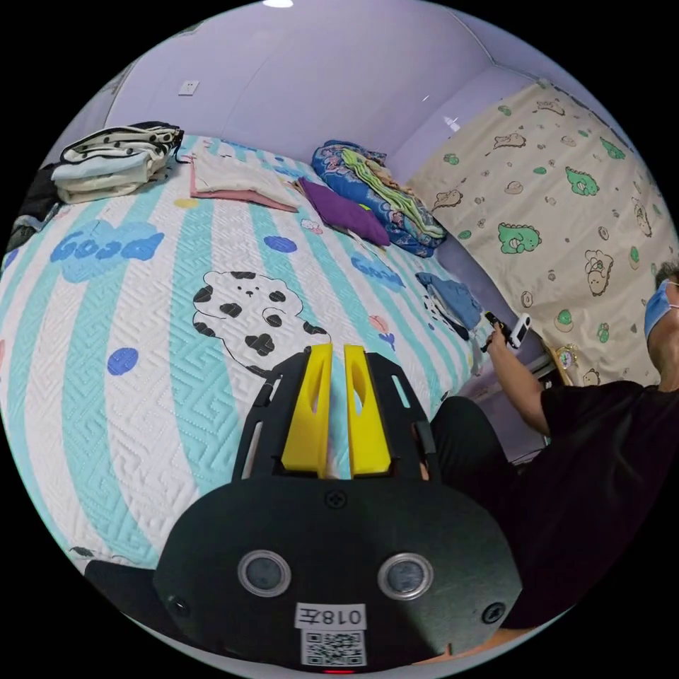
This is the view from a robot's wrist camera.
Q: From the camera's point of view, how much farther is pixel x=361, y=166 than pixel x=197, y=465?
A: ~957 millimetres.
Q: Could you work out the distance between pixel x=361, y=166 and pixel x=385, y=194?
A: ~425 millimetres.
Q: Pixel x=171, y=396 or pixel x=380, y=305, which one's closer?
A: Pixel x=171, y=396.
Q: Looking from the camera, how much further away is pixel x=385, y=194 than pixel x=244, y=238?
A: ~605 millimetres.
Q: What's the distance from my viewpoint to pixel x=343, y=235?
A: ~739 millimetres.
